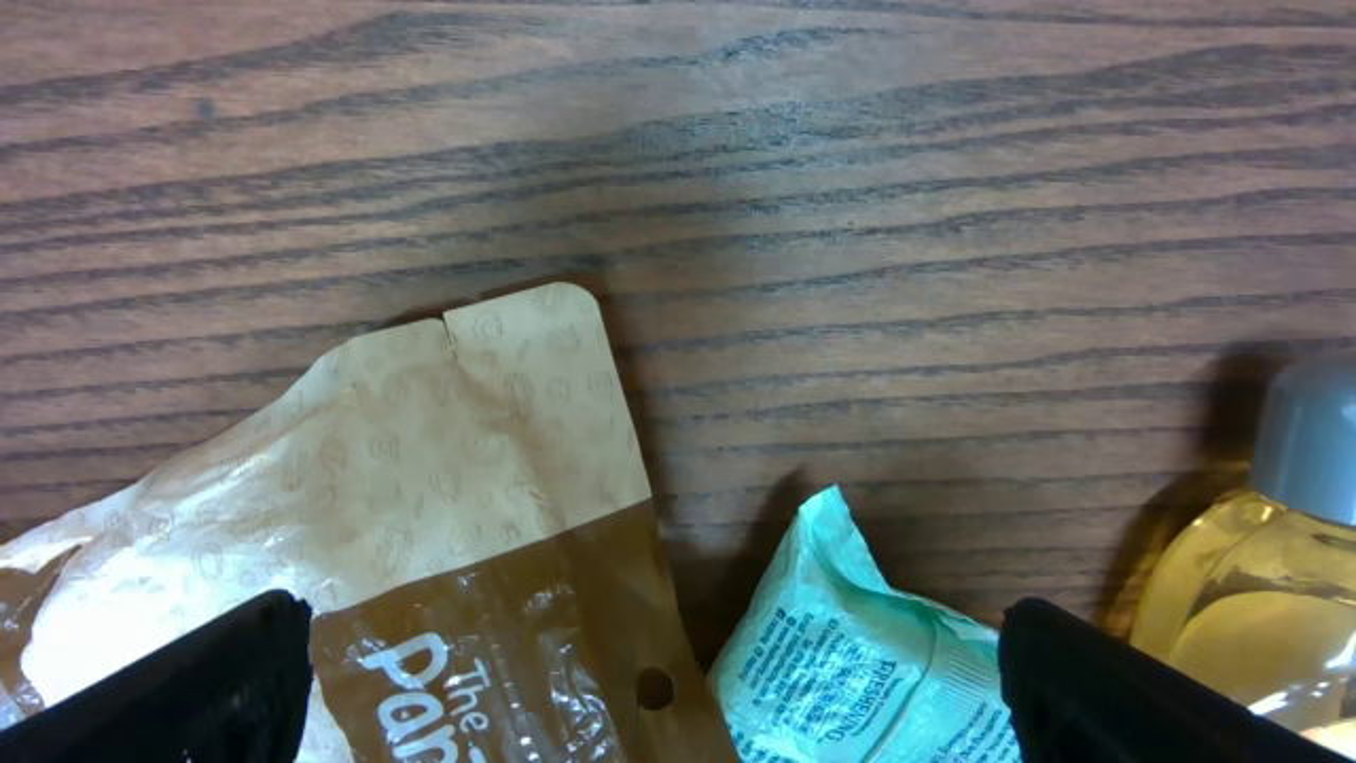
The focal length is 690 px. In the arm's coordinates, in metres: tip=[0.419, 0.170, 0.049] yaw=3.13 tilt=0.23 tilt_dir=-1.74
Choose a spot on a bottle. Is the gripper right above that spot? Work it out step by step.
Bottle: at (1244, 622)
Spot straight below the gripper: (665, 531)
Gap right in the picture ≈ 0.105 m
Gap up in the picture ≈ -0.014 m
Picture right, in the arm's axes = (cos(yaw), sin(yaw)) = (cos(3.13), sin(3.13)) = (-1.000, 0.012)
Picture up, in the arm's axes = (-sin(yaw), cos(yaw)) = (-0.012, -1.000)
Move = gap right × picture right + gap up × picture up = 0.105 × (-1.000, 0.012) + (-0.014) × (-0.012, -1.000) = (-0.105, 0.015) m
New position = tip + move = (0.419, 0.170) + (-0.105, 0.015) = (0.314, 0.185) m
Length of the move = √((-0.105)² + 0.015²) = 0.106 m
Lined up (within 0.02 m)? 0.106 ≥ 0.02, so no
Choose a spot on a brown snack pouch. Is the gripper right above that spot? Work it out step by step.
Brown snack pouch: at (426, 494)
Spot straight below the gripper: (665, 531)
Gap right in the picture ≈ -0.040 m
Gap up in the picture ≈ 0.011 m
Picture right, in the arm's axes = (cos(yaw), sin(yaw)) = (cos(3.13), sin(3.13)) = (-1.000, 0.012)
Picture up, in the arm's axes = (-sin(yaw), cos(yaw)) = (-0.012, -1.000)
Move = gap right × picture right + gap up × picture up = -0.040 × (-1.000, 0.012) + 0.011 × (-0.012, -1.000) = (0.040, -0.011) m
New position = tip + move = (0.419, 0.170) + (0.040, -0.011) = (0.459, 0.159) m
Length of the move = √(0.040² + (-0.011)²) = 0.041 m
Lined up (within 0.02 m)? 0.041 ≥ 0.02, so no
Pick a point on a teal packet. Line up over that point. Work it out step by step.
Teal packet: at (854, 675)
Spot straight below the gripper: (665, 531)
Gap right in the picture ≈ 0.033 m
Gap up in the picture ≈ -0.023 m
Picture right, in the arm's axes = (cos(yaw), sin(yaw)) = (cos(3.13), sin(3.13)) = (-1.000, 0.012)
Picture up, in the arm's axes = (-sin(yaw), cos(yaw)) = (-0.012, -1.000)
Move = gap right × picture right + gap up × picture up = 0.033 × (-1.000, 0.012) + (-0.023) × (-0.012, -1.000) = (-0.033, 0.023) m
New position = tip + move = (0.419, 0.170) + (-0.033, 0.023) = (0.386, 0.193) m
Length of the move = √((-0.033)² + 0.023²) = 0.040 m
Lined up already (within 0.02 m)? 0.040 ≥ 0.02, so no
